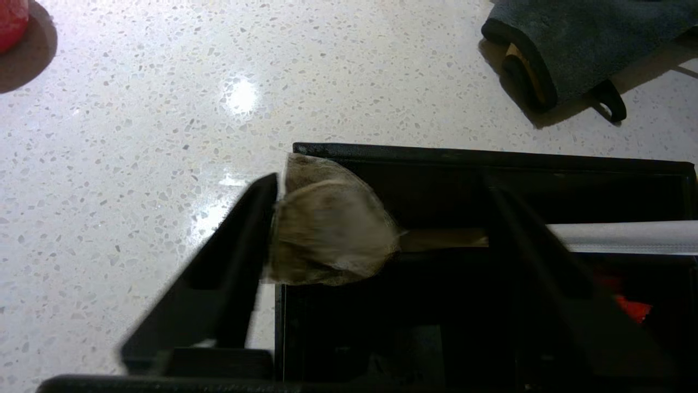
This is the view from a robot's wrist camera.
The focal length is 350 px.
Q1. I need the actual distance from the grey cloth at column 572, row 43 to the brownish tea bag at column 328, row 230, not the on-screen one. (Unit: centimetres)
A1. 24.4 centimetres

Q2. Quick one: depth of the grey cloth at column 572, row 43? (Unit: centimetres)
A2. 24.0 centimetres

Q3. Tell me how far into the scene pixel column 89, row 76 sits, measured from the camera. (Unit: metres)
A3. 0.216 metres

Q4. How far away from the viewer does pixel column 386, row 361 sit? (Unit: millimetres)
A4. 175 millimetres

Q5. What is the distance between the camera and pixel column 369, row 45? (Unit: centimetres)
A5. 25.6 centimetres

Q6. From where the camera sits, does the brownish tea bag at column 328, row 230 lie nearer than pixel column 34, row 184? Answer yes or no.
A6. yes

